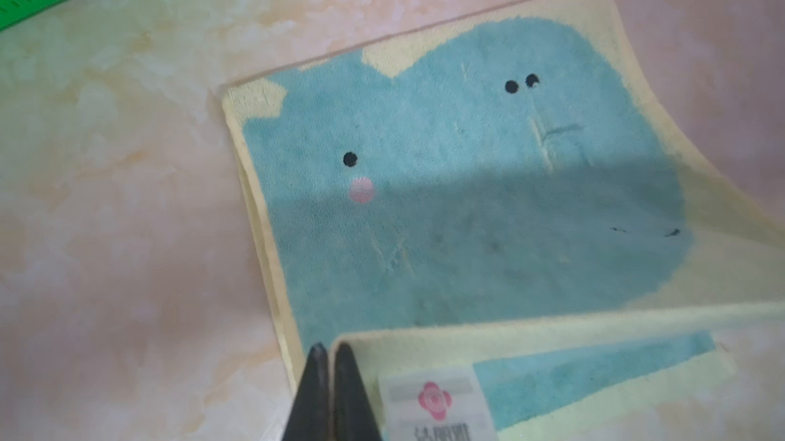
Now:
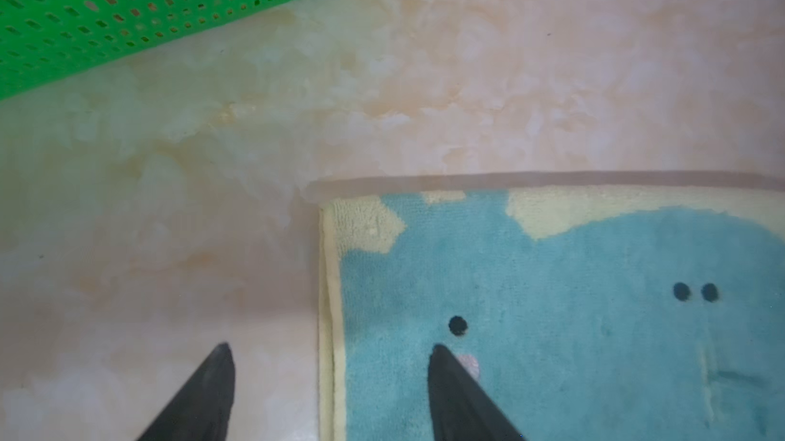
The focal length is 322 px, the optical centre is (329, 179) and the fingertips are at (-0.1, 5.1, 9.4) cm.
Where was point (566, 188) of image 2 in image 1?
[406, 34]
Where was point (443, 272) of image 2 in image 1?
[328, 121]
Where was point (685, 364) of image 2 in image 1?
[522, 136]
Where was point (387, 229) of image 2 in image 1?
[272, 96]
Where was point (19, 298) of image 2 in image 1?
out of view
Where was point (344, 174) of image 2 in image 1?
[247, 72]
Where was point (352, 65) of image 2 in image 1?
out of view
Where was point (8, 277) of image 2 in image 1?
out of view
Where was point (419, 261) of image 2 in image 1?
[307, 118]
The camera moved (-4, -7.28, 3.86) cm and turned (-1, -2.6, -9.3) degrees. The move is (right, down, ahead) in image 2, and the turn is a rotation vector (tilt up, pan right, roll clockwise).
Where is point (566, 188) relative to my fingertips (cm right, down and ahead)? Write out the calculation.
Same point in image 1: (406, 34)
Lens distortion: small, but non-square pixels can throw off triangulation
Depth ≈ 16.3 cm
Right of the camera = (x − centre x) × depth / focal length = (566 − 329) × 16.3 / 322 = 12.0 cm
Down from the camera = (y − centre y) × depth / focal length = (188 − 179) × 16.3 / 322 = 0.5 cm
Offset = (right, down, depth) − fingertips = (12.0, 0.5, 16.3) − (-0.1, 5.1, 9.4) = (12.1, -4.6, 6.9) cm
Between the fingers? no
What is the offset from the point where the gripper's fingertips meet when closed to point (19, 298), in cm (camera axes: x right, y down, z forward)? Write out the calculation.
Same point in image 1: out of view, so can't triangulate
Depth ≈ 16.0 cm
Right of the camera ≈ -15.4 cm
Down from the camera ≈ 5.5 cm
Offset = (right, down, depth) − fingertips = (-15.4, 5.5, 16.0) − (-0.1, 5.1, 9.4) = (-15.3, 0.4, 6.6) cm
Between the fingers? no
